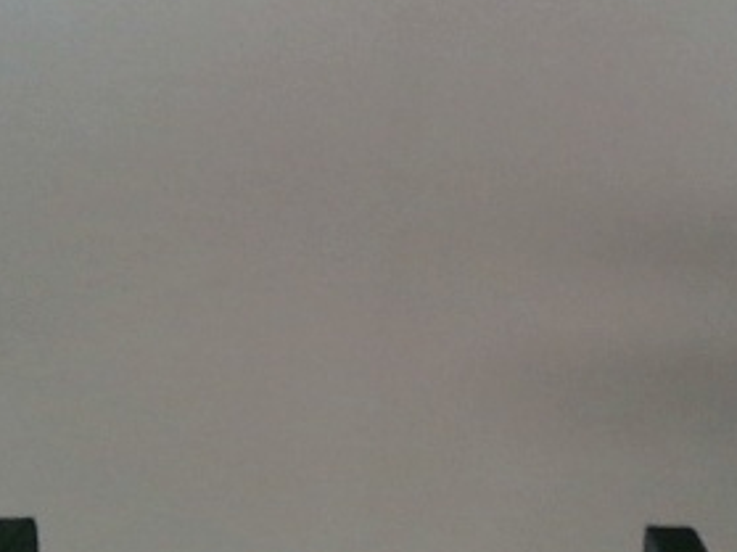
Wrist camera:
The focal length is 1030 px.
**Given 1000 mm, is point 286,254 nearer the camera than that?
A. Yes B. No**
A

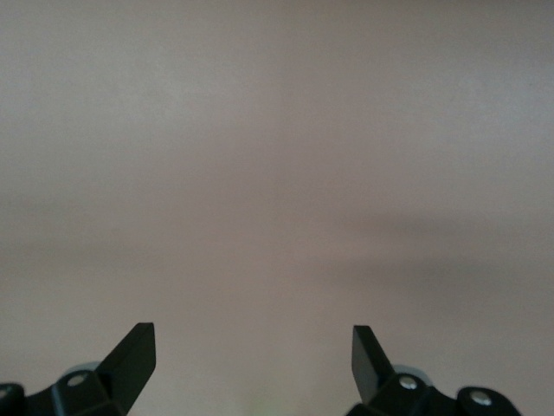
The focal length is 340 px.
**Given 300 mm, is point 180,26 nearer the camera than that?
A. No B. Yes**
A

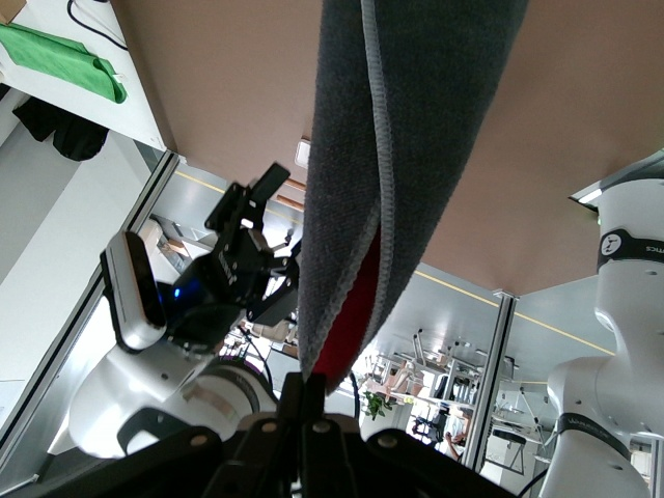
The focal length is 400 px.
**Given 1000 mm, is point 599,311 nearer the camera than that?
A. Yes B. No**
A

